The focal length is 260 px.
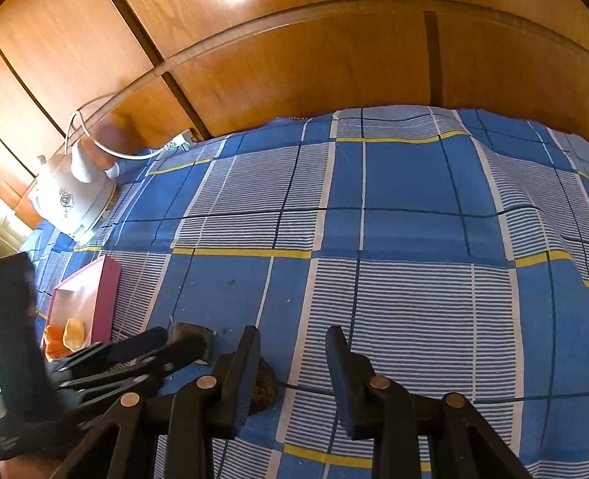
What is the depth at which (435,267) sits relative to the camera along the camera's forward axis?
0.182m

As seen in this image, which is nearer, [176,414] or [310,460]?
[176,414]

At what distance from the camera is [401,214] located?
0.217 metres

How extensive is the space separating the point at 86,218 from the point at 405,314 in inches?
20.28

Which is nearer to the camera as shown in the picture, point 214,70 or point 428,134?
point 428,134

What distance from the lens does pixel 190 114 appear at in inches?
15.51

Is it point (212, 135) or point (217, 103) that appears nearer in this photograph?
point (217, 103)

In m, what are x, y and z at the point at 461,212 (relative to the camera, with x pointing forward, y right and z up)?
(0.199, 0.151, 0.028)

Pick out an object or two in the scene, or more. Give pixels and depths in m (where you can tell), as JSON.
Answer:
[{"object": "cloth", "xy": [381, 244], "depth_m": 0.207}, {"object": "box", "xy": [105, 298], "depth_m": 0.245}, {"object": "brown round fruit", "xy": [263, 384], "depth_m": 0.153}, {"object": "white kettle", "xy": [72, 197]}]

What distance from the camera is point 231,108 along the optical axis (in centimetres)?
37.9

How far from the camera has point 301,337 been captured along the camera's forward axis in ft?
0.606

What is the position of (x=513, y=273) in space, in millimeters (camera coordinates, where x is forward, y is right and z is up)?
(154, 179, -22)

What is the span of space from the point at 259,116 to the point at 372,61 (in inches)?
7.78

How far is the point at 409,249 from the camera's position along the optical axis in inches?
7.75

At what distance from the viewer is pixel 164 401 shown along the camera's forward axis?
6.6 cm

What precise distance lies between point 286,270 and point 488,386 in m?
0.190

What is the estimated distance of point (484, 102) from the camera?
266 mm

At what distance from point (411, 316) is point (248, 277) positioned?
0.143 m
